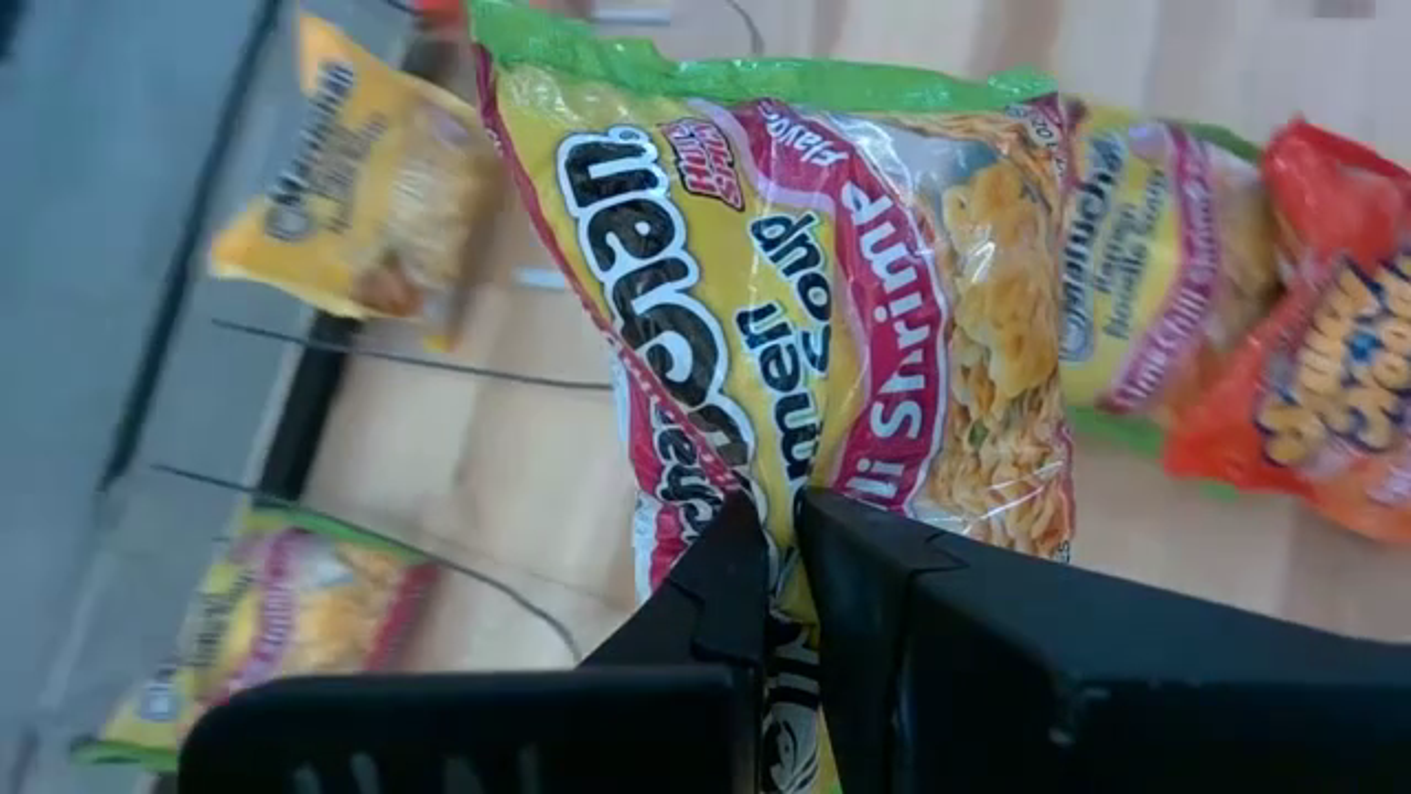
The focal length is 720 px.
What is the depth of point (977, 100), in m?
0.131
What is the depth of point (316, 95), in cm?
34.3
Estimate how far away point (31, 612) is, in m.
1.457
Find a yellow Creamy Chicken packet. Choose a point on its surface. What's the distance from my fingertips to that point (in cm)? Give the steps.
Where the fingertips would meet: pixel (778, 528), depth ≈ 11.0 cm
Yellow Creamy Chicken packet: pixel (356, 230), depth ≈ 36.0 cm
Ahead = object depth - fingertip depth = 36.0 - 11.0 = 25.0 cm
Right of the fingertips ≈ -19.1 cm
Down from the fingertips ≈ -10.7 cm
Distance = √(ahead² + right² + down²) = √(25.0² + (-19.1)² + (-10.7)²) = 33.2 cm
